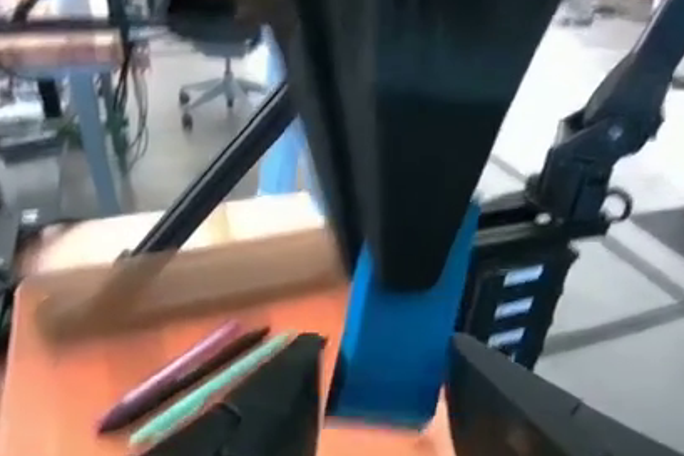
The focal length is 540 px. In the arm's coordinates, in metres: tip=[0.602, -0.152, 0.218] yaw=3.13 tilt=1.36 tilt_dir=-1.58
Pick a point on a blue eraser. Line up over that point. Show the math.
Blue eraser: at (387, 338)
Going straight down, the gripper lands at: (391, 361)
Error right in the picture ≈ -0.002 m
Error up in the picture ≈ -0.007 m, after correcting for the viewing angle (in raw pixels, the point is above the landing spot)
Picture right, in the arm's axes = (cos(yaw), sin(yaw)) = (cos(3.13), sin(3.13)) = (-1.000, 0.012)
Picture up, in the arm's axes = (-sin(yaw), cos(yaw)) = (-0.012, -1.000)
Move = error right × picture right + error up × picture up = -0.002 × (-1.000, 0.012) + (-0.007) × (-0.012, -1.000) = (0.002, 0.007) m
Goal = tip + move = (0.602, -0.152) + (0.002, 0.007) = (0.604, -0.145) m
Length of the move = √(0.002² + 0.007²) = 0.007 m
Lined up before moving (within 0.02 m)? 0.007 < 0.02, so yes
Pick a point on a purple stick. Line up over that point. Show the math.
Purple stick: at (174, 371)
Going straight down, the gripper lands at: (391, 361)
Error right in the picture ≈ -0.130 m
Error up in the picture ≈ 0.210 m
Picture right, in the arm's axes = (cos(yaw), sin(yaw)) = (cos(3.13), sin(3.13)) = (-1.000, 0.012)
Picture up, in the arm's axes = (-sin(yaw), cos(yaw)) = (-0.012, -1.000)
Move = error right × picture right + error up × picture up = -0.130 × (-1.000, 0.012) + 0.210 × (-0.012, -1.000) = (0.127, -0.212) m
Goal = tip + move = (0.602, -0.152) + (0.127, -0.212) = (0.729, -0.364) m
Length of the move = √(0.127² + (-0.212)²) = 0.247 m
Lined up before moving (within 0.02 m)? 0.247 ≥ 0.02, so no
